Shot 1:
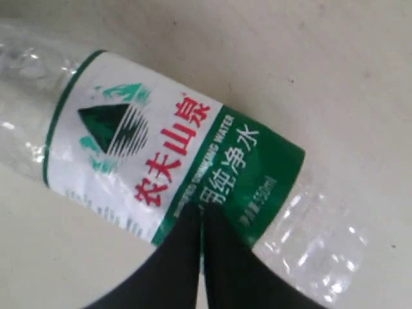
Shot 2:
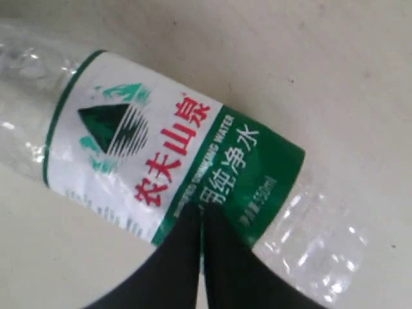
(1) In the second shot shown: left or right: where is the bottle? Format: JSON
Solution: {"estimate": "left"}
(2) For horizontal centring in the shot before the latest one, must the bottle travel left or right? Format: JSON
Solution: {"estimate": "right"}
